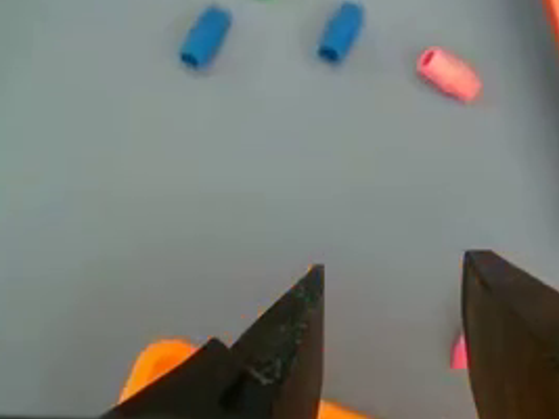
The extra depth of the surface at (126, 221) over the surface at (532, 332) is 169 mm.
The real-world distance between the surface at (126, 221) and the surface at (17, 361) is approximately 60 mm.
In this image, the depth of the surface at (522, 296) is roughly 86 mm.
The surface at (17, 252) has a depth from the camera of 241 mm.
